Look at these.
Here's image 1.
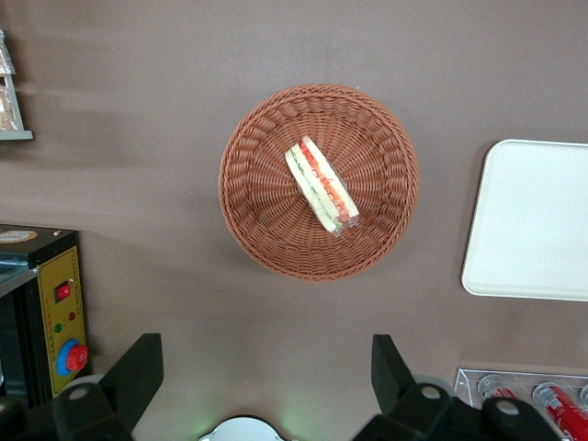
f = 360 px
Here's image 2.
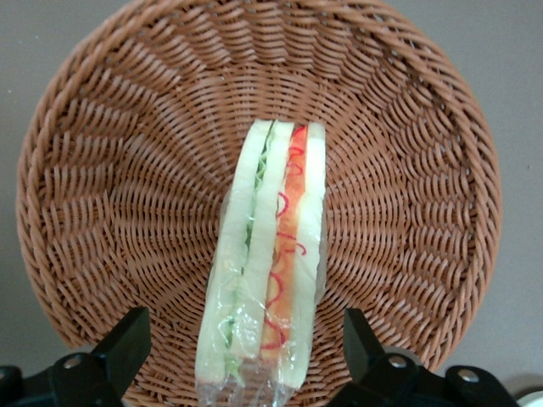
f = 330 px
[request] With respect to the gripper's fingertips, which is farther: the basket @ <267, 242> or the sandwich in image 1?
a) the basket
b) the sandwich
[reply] a
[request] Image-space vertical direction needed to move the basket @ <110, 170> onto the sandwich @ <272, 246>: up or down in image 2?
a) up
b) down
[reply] b
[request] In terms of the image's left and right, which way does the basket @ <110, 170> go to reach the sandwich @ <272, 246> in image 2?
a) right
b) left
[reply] a
